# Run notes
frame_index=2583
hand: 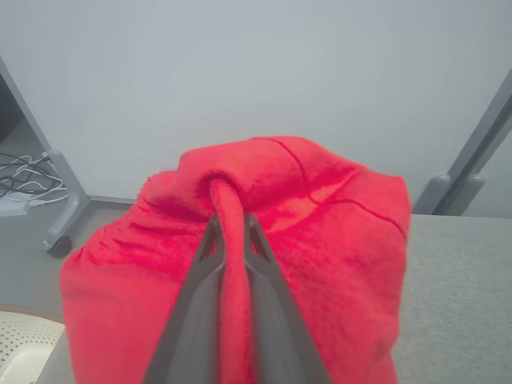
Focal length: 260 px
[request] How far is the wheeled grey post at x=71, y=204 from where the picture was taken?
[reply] Approximately 73.2 centimetres
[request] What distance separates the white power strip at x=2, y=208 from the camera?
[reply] Approximately 79.1 centimetres
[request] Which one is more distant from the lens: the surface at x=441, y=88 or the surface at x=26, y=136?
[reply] The surface at x=26, y=136
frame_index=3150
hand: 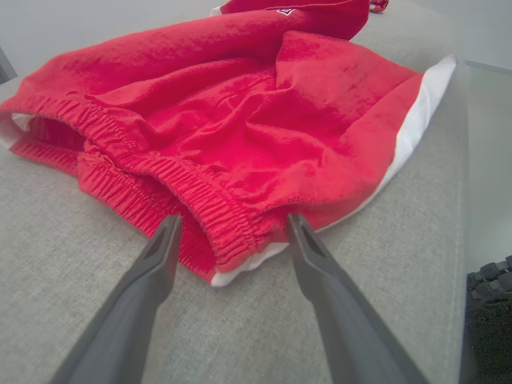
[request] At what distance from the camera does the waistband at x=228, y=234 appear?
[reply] Approximately 9.9 centimetres
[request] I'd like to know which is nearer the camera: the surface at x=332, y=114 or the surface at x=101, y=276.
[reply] The surface at x=101, y=276
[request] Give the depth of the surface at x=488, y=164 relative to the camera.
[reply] Approximately 61.7 centimetres
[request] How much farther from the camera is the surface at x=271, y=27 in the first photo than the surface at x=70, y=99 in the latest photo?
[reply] 28.9 centimetres
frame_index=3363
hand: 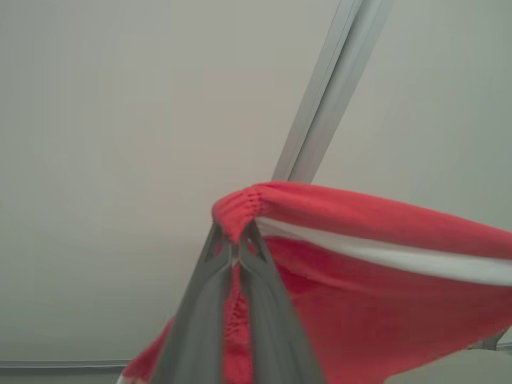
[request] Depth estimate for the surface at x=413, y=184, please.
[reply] Approximately 49.4 centimetres
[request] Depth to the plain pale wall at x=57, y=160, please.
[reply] Approximately 28.7 centimetres
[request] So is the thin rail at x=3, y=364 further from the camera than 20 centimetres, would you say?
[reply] Yes
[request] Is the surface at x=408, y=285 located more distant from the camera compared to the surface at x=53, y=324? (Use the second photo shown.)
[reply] Yes
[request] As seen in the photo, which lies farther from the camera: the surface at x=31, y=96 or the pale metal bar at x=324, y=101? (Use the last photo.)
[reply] The pale metal bar at x=324, y=101
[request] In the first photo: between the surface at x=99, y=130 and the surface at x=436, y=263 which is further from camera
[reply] The surface at x=99, y=130
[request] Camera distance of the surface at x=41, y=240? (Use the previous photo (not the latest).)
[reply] Approximately 12.4 centimetres
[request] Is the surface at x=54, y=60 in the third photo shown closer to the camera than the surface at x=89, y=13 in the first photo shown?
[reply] Yes
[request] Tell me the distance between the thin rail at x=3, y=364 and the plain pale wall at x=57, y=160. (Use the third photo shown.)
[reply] Approximately 34.7 centimetres
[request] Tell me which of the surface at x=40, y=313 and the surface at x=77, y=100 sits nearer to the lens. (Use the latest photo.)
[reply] The surface at x=77, y=100
